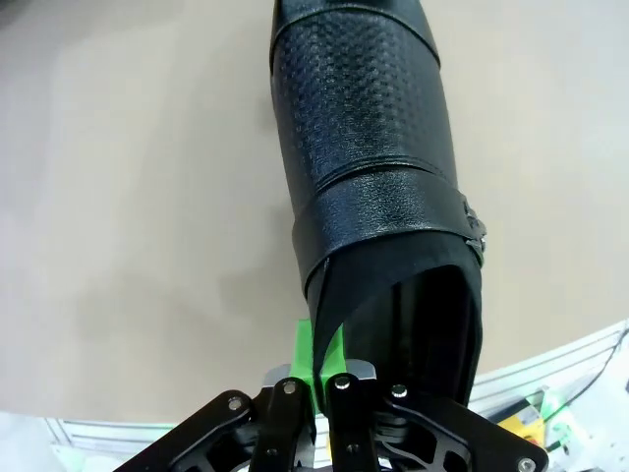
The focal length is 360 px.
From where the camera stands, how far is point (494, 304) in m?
0.248

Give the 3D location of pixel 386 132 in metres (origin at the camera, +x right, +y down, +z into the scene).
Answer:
(0.023, -0.036, 0.113)

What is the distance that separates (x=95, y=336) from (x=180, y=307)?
3.23 inches

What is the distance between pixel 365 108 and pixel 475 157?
135 millimetres

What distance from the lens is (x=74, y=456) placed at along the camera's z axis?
41.5cm

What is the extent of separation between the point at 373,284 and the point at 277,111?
0.078 m

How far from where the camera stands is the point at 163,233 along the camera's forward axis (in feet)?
0.709

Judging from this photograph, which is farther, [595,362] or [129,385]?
[595,362]

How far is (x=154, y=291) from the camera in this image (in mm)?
226

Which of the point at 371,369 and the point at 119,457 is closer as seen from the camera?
the point at 371,369

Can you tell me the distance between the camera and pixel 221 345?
0.787 feet

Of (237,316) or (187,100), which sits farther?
(237,316)

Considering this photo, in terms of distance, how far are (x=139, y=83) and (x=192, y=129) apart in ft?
0.159

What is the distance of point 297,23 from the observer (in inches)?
4.82

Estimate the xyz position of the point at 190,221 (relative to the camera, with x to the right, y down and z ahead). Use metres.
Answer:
(-0.080, -0.012, 0.215)

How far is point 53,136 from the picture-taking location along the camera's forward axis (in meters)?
0.191

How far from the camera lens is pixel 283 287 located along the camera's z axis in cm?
23.1
